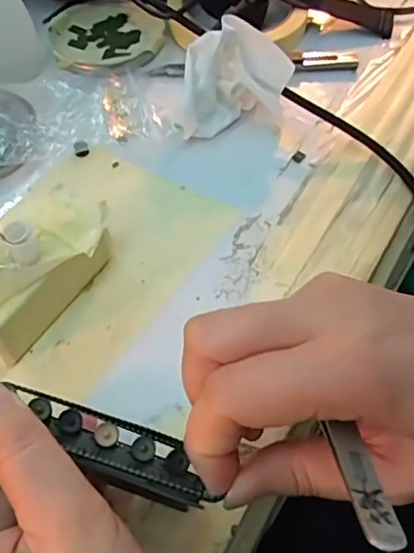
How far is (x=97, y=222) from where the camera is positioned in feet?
0.882

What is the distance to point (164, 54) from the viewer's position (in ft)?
1.360

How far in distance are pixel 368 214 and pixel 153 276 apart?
0.123 metres

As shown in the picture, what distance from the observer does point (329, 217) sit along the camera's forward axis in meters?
0.313

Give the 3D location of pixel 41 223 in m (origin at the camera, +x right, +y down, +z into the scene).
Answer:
(-0.080, -0.025, 0.269)

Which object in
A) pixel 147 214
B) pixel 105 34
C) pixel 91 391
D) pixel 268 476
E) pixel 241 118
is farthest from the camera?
pixel 105 34

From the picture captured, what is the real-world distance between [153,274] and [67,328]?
0.052 meters

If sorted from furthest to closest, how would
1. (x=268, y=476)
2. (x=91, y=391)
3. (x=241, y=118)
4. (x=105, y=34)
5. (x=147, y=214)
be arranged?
(x=105, y=34) → (x=241, y=118) → (x=147, y=214) → (x=91, y=391) → (x=268, y=476)

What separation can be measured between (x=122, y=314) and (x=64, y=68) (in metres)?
0.203

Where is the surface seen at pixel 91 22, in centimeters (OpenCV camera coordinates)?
(-8.5, -18.7, 42.2)

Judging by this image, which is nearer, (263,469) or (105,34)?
(263,469)

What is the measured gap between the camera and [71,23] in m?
0.418

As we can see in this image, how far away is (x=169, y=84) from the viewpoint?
0.381 m

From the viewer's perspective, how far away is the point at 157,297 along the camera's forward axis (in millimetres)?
285

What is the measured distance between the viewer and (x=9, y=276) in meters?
0.250

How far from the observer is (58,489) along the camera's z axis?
0.523 feet

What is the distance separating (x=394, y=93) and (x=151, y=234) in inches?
7.24

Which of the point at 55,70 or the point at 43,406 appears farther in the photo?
the point at 55,70

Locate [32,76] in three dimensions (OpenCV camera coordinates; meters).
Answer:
(-0.118, -0.135, 0.383)

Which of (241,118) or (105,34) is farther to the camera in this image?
(105,34)

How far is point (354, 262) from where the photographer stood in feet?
0.981

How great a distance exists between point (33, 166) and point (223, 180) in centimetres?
11.0

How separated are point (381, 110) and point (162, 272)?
6.86 inches
